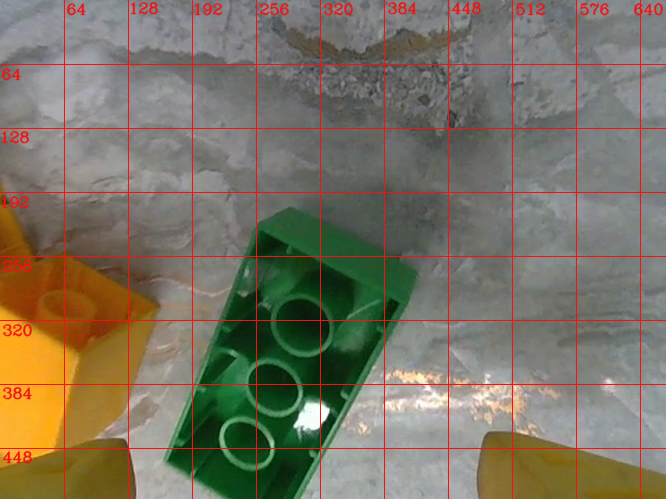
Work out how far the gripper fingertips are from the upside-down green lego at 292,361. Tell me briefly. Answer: The gap is 2.3 centimeters.
